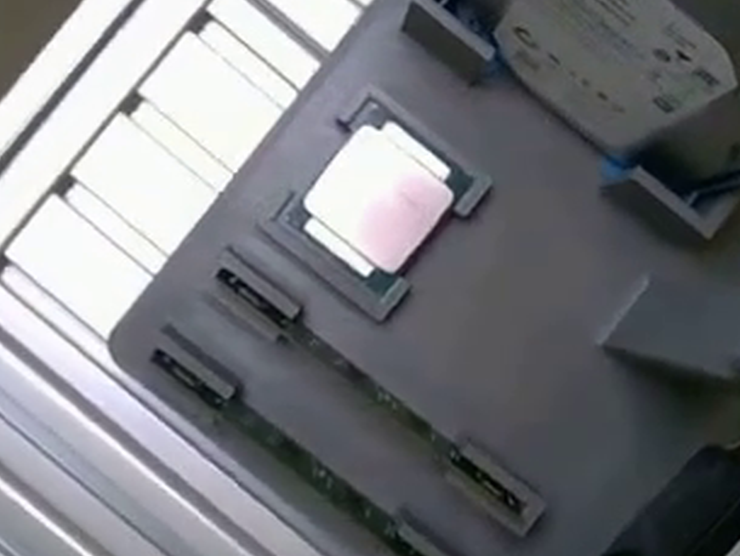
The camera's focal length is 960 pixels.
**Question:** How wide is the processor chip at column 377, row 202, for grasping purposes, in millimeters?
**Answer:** 42 millimeters

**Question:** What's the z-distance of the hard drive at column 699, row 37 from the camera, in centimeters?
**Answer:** 23.0 centimeters

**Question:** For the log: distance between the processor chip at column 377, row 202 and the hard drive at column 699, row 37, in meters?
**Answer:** 0.130 meters

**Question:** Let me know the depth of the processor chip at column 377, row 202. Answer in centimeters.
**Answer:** 33.5 centimeters

